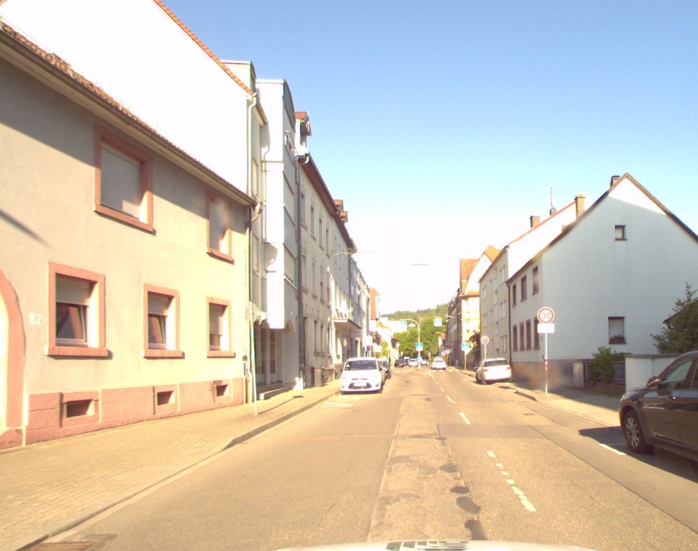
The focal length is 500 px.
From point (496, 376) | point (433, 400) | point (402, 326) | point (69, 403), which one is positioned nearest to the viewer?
point (69, 403)

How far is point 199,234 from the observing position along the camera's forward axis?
15.3m

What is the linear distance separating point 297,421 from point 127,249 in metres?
5.51

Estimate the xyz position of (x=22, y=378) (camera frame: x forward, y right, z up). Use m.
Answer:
(9.65, -5.64, -1.87)

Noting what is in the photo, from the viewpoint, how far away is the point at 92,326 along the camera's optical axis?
1140 centimetres

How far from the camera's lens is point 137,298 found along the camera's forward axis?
1268cm

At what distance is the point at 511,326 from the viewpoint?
35.5 metres

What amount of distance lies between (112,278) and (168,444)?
4658mm

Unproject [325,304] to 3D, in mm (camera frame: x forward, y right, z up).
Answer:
(32385, -1244, -1907)

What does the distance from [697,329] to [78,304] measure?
712 inches

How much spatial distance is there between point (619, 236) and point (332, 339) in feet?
62.2

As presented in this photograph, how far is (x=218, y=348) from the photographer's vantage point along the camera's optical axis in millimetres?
16018

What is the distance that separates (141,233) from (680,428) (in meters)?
11.9

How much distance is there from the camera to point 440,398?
17.3 m

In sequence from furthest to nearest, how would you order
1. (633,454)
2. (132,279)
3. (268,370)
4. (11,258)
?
(268,370) → (132,279) → (11,258) → (633,454)

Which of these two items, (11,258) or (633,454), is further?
(11,258)

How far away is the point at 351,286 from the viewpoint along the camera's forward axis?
47.9 meters

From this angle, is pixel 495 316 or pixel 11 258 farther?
pixel 495 316

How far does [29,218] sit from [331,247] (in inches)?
1005

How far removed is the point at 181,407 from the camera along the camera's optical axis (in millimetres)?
13547

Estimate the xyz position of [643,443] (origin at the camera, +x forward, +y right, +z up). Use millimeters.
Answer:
(6884, 4513, -2507)

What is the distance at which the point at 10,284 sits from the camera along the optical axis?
31.8 feet
